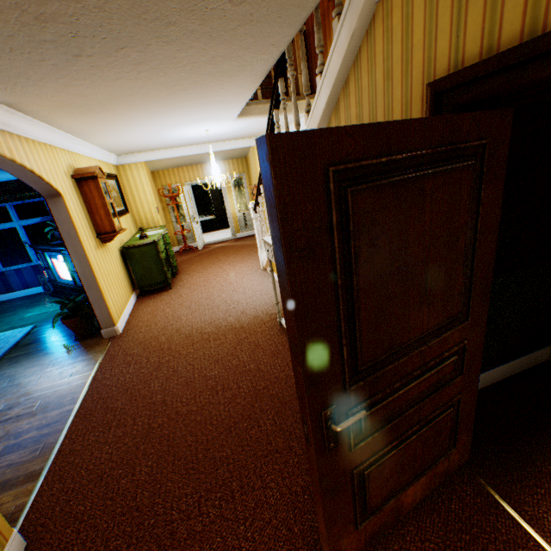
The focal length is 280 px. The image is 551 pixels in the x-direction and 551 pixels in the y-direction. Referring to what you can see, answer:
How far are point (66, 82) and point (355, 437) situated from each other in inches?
143

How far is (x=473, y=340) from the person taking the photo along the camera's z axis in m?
1.61

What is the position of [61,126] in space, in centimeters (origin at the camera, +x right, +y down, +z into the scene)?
(-299, -209, 385)

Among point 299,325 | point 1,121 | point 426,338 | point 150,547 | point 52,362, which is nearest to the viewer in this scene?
point 299,325

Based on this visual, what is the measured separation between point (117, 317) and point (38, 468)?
2.57 metres

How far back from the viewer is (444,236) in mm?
1234

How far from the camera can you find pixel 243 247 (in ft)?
30.0

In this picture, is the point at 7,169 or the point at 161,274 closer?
the point at 7,169

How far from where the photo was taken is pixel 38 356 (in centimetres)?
441

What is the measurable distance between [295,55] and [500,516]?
7.16 meters

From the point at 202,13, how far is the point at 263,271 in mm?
5030

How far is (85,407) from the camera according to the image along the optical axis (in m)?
3.14

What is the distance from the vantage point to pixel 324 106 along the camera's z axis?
7.77 feet

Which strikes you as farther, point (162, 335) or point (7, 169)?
point (162, 335)

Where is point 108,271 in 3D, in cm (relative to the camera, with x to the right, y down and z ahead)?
(-297, -7, 491)

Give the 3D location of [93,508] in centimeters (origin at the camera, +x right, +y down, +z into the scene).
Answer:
(-138, 177, 209)

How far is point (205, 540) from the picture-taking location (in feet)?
5.90

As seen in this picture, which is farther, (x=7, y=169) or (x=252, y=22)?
(x=7, y=169)

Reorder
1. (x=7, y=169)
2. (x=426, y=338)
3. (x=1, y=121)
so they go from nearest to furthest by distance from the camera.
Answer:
(x=426, y=338) < (x=1, y=121) < (x=7, y=169)

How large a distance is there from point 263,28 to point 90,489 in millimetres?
3929

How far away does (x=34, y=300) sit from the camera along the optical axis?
23.7 ft

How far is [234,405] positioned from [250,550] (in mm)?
1213

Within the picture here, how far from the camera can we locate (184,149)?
7.82 m
